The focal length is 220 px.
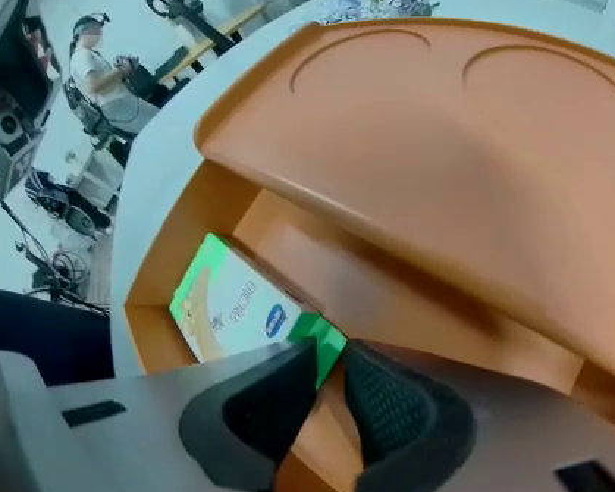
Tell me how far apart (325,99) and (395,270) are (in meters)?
0.096

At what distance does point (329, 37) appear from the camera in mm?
116

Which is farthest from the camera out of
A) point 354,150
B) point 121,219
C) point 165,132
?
point 165,132

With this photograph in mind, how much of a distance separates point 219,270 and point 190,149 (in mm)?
273

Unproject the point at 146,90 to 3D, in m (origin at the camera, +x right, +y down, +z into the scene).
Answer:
(-1.350, -1.226, 1.356)

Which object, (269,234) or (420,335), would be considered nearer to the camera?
(420,335)

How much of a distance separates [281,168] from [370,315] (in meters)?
0.086

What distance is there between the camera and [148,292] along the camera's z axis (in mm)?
160

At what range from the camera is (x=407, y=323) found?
10.3 cm

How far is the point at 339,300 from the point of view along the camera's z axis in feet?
0.402

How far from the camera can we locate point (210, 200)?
0.509ft

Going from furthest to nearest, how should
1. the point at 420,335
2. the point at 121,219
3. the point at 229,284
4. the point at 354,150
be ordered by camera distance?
the point at 121,219, the point at 229,284, the point at 420,335, the point at 354,150

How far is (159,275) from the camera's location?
15.9 centimetres

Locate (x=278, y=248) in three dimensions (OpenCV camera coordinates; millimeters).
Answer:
(-20, 2, 152)

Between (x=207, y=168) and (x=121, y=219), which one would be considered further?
(x=121, y=219)

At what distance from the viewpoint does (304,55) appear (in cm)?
12.0

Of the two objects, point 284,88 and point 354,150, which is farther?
point 284,88

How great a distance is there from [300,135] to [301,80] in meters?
0.050

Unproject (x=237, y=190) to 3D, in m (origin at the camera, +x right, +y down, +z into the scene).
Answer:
(-0.054, -0.042, 0.163)

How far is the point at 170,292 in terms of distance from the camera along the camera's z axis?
0.170 metres

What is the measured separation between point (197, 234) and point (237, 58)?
575mm

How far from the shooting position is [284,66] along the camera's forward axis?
12.3 cm

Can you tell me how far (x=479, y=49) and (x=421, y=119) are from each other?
0.198 ft
